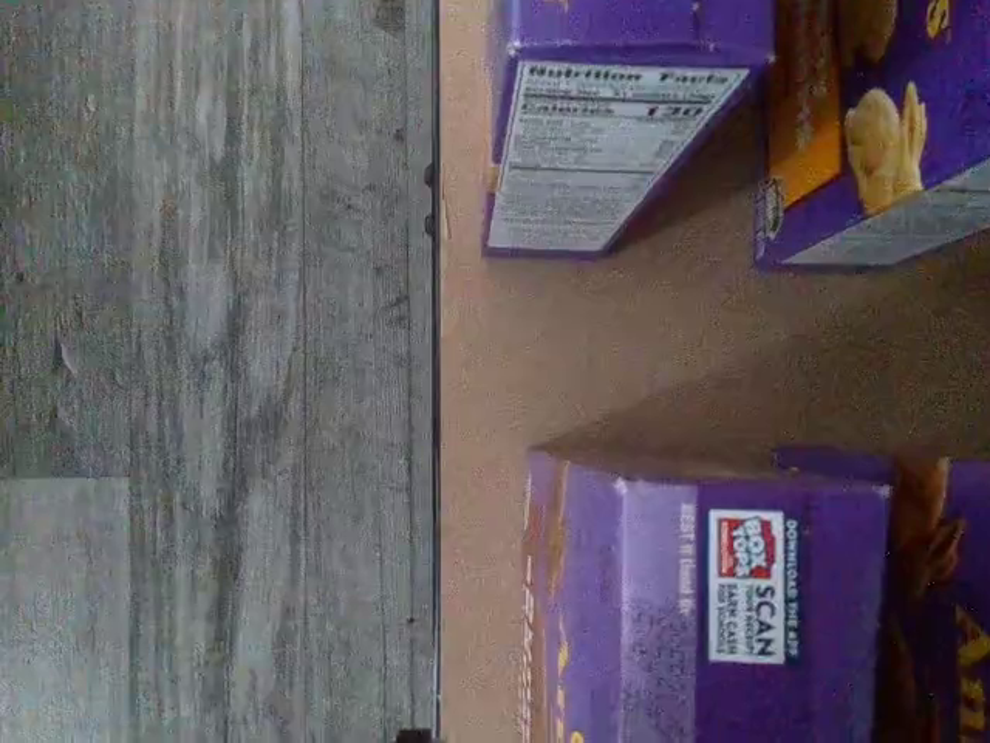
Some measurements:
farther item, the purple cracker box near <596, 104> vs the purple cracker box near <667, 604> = purple cracker box near <596, 104>
